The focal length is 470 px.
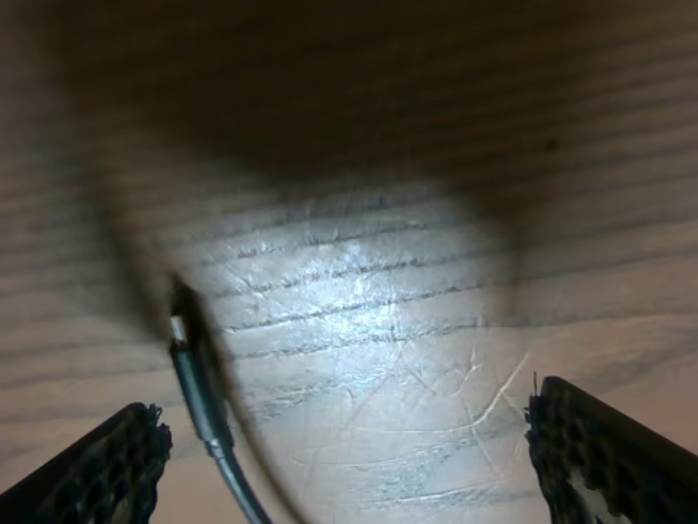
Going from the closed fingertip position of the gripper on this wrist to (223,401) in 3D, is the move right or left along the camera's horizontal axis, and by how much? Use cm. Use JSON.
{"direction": "left", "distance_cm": 2.7}

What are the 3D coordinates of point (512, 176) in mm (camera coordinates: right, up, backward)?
(32, 17, -94)

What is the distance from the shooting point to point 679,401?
0.128m

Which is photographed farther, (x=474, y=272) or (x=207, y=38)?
(x=474, y=272)

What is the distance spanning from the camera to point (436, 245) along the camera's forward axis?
0.327ft

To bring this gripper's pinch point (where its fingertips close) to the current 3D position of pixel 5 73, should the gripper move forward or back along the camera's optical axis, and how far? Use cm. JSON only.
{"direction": "back", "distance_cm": 1.8}

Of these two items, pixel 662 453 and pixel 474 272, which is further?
pixel 474 272

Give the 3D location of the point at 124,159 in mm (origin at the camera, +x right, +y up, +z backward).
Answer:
(-42, 19, -86)

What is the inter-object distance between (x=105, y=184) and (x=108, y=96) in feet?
0.054

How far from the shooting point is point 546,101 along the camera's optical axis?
87mm

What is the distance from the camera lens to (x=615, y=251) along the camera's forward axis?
10.4 centimetres

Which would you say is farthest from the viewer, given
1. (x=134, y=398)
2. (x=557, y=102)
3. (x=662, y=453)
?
(x=134, y=398)

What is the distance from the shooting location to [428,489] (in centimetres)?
13.8

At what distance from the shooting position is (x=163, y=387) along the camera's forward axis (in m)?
0.113

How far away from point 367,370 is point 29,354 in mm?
79

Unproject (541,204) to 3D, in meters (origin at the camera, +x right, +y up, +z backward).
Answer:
(0.039, 0.012, -0.097)

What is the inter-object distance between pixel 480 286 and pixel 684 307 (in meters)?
0.050

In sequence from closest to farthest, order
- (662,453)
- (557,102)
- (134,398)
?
(662,453)
(557,102)
(134,398)

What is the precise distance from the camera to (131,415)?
0.085 m

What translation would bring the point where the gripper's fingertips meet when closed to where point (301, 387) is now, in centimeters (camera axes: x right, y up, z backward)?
(-0.7, 0.3, -2.1)

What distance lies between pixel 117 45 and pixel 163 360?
68 millimetres

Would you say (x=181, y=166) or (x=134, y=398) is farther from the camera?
(x=134, y=398)

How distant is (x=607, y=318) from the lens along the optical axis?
0.113 meters

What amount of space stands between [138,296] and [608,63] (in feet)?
0.335

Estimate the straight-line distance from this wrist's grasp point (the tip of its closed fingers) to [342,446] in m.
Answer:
0.036

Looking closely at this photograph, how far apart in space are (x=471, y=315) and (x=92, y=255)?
0.273 ft

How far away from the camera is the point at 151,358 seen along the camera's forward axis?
0.108 metres
